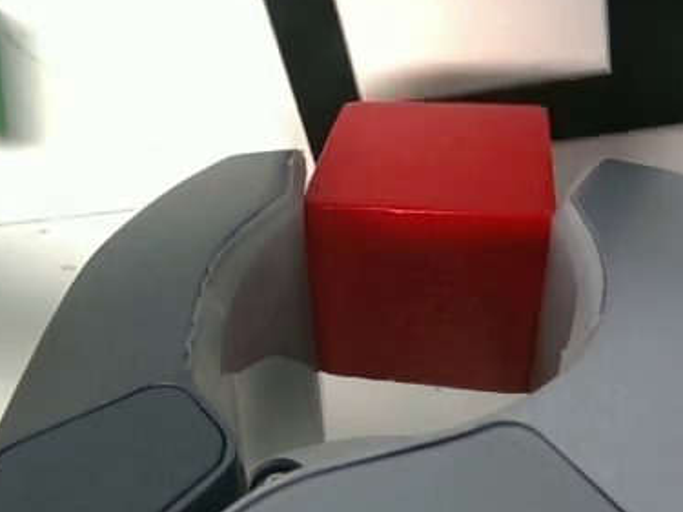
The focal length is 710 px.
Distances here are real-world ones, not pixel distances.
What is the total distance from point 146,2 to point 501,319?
12.7 cm

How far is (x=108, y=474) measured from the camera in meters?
0.07

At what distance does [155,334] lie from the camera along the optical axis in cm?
8.1

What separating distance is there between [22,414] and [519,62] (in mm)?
143

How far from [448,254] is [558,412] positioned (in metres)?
0.05

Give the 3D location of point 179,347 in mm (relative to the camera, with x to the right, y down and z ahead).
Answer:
(-18, 10, 79)

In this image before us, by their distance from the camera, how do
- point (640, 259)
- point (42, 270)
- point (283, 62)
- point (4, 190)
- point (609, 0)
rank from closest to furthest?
1. point (640, 259)
2. point (609, 0)
3. point (283, 62)
4. point (4, 190)
5. point (42, 270)

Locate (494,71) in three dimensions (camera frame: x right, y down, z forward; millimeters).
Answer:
(38, -46, 178)

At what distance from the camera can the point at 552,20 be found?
16.8 centimetres

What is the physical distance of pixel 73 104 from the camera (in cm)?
20.6

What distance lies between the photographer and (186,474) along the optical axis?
0.219 feet

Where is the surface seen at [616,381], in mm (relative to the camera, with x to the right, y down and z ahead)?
(25, 12, 67)

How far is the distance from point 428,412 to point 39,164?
0.521 feet

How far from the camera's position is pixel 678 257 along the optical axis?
8.1 centimetres

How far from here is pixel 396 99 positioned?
0.612 ft

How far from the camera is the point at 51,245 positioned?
0.24 m

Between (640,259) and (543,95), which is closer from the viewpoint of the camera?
(640,259)

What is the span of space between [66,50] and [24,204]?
0.211ft

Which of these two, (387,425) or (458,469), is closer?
(458,469)

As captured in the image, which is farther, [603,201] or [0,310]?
[0,310]

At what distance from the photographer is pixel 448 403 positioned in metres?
0.26

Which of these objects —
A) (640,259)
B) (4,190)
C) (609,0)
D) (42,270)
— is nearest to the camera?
(640,259)
